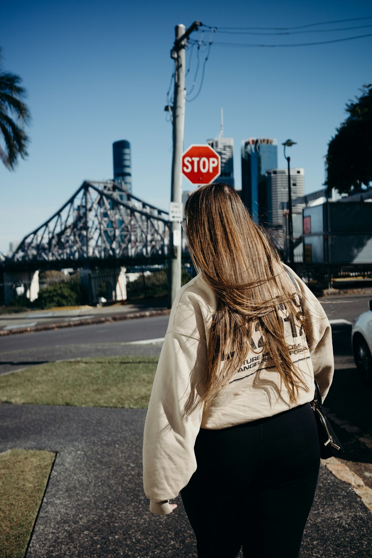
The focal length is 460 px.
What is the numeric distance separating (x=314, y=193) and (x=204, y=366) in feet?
124

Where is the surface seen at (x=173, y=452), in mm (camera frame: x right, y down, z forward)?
(-39, 527, 1401)

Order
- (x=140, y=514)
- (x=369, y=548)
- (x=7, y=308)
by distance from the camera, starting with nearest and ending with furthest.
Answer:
(x=369, y=548), (x=140, y=514), (x=7, y=308)

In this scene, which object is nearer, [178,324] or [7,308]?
[178,324]

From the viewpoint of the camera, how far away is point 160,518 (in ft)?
9.27

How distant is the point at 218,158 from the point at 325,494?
5.12 meters

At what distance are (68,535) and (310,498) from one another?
177 cm

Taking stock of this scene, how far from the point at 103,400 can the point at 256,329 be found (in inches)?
161

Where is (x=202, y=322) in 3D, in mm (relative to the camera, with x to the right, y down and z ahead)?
(50, 132, 1405)

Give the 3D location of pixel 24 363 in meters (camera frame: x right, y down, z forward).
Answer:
(-2.70, 1.42, 7.76)

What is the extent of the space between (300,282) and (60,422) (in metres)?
3.65

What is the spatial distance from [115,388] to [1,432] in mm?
1551

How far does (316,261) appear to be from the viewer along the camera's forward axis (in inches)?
781

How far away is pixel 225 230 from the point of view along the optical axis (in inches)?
58.0

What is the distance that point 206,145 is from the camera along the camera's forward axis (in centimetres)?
684

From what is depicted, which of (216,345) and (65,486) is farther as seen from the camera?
(65,486)

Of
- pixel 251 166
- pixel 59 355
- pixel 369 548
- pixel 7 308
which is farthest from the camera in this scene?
pixel 251 166

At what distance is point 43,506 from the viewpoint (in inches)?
117

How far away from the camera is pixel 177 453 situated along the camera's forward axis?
1402mm

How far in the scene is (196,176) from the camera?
684 centimetres

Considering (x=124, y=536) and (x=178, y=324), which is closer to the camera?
(x=178, y=324)

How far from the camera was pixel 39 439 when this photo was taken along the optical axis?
4.14 m

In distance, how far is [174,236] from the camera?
10065mm
